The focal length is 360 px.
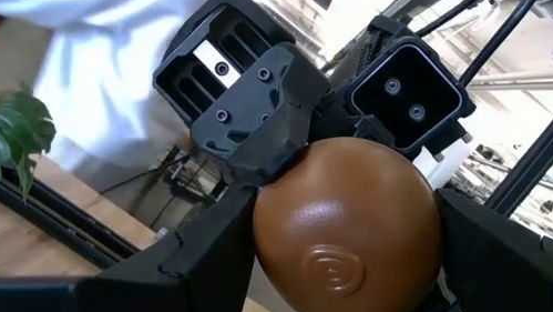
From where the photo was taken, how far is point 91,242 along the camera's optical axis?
626 mm

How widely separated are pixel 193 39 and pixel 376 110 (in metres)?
0.098

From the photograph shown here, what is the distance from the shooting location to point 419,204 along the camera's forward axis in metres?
0.086

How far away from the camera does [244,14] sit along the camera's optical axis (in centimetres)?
16.5

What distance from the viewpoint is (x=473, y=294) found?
0.259 feet

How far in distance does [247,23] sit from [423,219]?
0.126m

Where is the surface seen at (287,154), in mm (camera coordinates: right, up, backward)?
(3, 0, -95)

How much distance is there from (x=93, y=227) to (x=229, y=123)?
23.62 inches

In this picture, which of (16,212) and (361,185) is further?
(16,212)

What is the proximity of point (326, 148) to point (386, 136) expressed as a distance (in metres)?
0.099

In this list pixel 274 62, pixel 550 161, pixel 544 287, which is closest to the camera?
pixel 544 287

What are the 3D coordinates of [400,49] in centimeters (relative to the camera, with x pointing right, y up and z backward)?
(6.3, 5.4, -17.5)

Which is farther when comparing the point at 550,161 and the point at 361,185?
the point at 550,161

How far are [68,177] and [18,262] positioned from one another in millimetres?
260

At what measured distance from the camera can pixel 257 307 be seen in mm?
765

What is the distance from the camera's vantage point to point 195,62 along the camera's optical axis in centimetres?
17.2

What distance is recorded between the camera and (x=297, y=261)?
87 mm

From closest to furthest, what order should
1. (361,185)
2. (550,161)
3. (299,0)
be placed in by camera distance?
(361,185) → (550,161) → (299,0)

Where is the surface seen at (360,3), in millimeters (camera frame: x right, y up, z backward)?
(951, 1712, -3912)

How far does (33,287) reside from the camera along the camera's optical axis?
3.8 cm

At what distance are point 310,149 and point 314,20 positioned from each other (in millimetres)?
4664

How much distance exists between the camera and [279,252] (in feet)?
0.295
